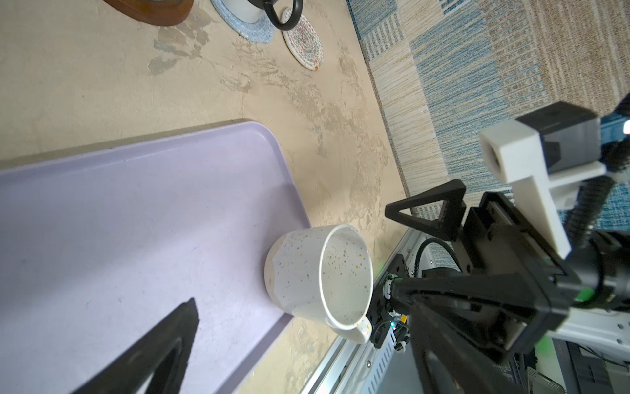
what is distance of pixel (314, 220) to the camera 33.7 cm
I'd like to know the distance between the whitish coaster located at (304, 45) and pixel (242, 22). 12.9 cm
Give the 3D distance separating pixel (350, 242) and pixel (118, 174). 22.8 cm
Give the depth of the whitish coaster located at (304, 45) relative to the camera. 39.6 cm
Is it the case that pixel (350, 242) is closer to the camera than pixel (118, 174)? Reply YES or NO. NO
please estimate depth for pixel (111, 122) 18.6 cm
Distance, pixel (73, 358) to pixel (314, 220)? 26.3 cm
